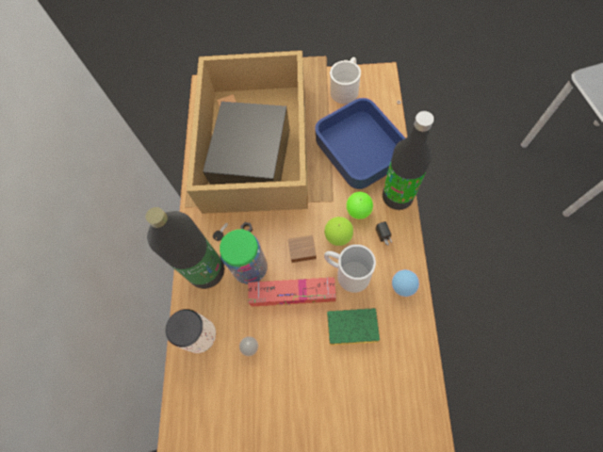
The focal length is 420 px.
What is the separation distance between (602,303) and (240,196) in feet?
5.253

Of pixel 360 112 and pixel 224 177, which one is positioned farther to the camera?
pixel 360 112

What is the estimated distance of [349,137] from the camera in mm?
1072

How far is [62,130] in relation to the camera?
3.422ft

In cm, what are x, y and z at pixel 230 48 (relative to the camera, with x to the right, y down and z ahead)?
(-39.9, -99.6, 233.9)

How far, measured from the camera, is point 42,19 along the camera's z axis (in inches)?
38.84

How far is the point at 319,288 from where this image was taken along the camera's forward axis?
0.890 metres

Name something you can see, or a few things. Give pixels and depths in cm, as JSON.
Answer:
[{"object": "can", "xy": [190, 330], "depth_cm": 80.0}, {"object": "mug", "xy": [345, 76], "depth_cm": 112.9}, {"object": "jar", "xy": [243, 256], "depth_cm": 81.8}]

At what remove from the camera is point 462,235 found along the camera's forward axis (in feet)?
6.027

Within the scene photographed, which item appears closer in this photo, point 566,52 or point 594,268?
point 594,268

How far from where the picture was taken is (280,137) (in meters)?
0.966

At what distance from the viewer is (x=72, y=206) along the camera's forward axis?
106.7 centimetres

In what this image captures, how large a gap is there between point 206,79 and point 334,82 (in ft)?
1.072

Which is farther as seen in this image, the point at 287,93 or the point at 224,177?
the point at 287,93

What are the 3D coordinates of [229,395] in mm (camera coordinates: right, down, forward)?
(-148, 348, 854)

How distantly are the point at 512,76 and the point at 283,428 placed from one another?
2099 millimetres

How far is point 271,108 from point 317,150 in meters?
0.156

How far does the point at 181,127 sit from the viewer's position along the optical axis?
2.149 meters
